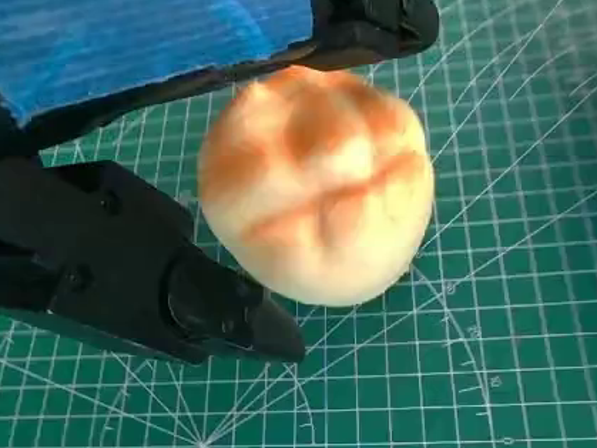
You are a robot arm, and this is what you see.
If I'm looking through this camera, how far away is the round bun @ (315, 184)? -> ~0.140 meters.
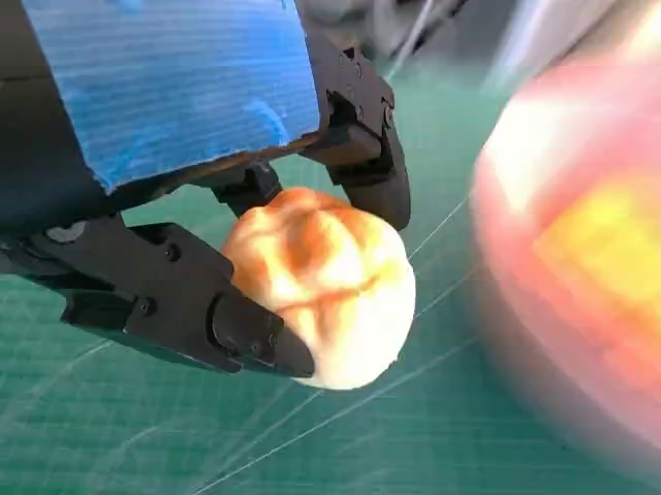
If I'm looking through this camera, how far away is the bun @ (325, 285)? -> ~0.117 meters.
